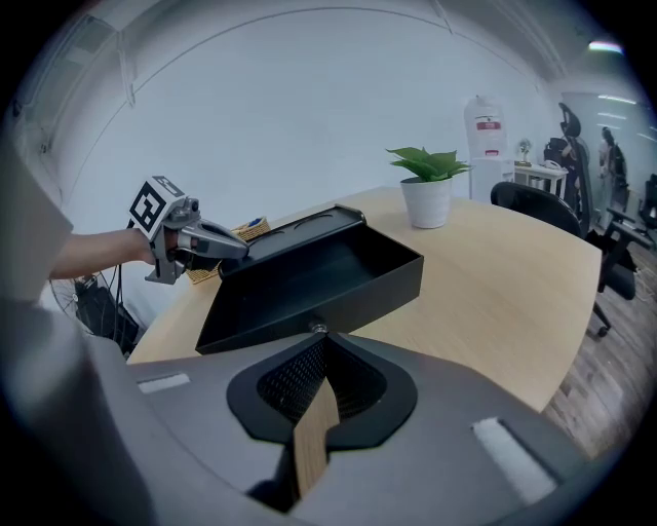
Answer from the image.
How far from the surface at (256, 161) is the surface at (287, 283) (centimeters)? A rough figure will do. 83 cm
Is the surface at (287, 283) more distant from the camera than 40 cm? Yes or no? no
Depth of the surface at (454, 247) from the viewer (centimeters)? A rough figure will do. 22 cm
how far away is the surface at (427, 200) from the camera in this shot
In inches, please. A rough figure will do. 10 in
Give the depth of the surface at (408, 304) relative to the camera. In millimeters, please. 163 mm
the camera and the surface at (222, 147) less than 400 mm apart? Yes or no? no
